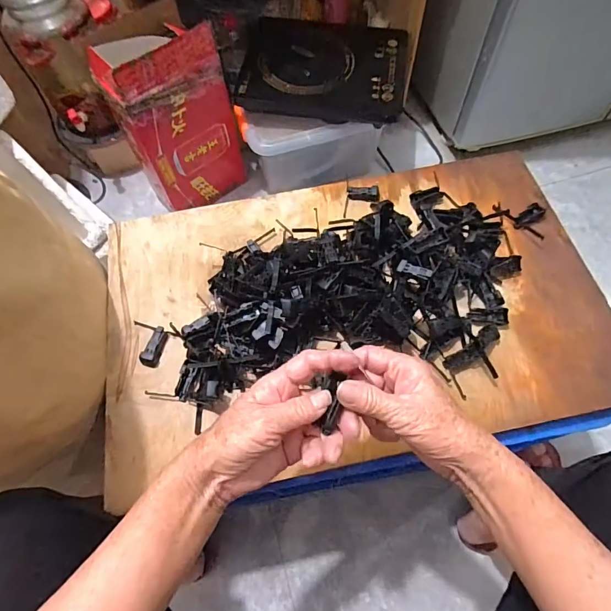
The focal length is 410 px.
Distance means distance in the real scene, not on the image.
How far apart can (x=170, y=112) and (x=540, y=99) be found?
81.2 centimetres

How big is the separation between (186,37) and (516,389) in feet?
2.47

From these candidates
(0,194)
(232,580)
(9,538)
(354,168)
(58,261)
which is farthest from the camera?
(354,168)

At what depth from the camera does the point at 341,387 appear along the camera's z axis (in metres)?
0.31

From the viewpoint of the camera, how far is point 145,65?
0.68m

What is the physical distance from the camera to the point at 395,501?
0.72 meters

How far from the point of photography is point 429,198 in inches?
23.08

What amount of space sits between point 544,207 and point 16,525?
700mm

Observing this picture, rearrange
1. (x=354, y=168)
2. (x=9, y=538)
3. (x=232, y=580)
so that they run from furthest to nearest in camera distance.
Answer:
(x=354, y=168)
(x=232, y=580)
(x=9, y=538)

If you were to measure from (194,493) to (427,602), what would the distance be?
567 mm

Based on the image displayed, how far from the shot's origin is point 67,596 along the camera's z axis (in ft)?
0.85

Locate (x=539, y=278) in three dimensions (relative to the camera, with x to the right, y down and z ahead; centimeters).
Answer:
(31.1, -3.5, 54.2)

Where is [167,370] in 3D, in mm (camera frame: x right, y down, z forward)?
(-172, 81, 509)

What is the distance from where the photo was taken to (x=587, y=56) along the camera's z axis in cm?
86.5

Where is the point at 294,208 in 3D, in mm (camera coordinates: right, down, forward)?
(-16, -144, 605)

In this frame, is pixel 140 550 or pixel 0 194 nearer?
pixel 140 550

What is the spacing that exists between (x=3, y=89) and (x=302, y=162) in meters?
0.57

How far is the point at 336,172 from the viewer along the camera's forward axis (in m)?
1.02

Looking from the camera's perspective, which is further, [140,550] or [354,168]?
[354,168]

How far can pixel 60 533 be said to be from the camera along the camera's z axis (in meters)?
0.35

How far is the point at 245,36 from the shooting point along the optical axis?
0.90 metres

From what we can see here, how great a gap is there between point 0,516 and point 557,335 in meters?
0.59

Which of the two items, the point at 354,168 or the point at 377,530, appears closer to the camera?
the point at 377,530
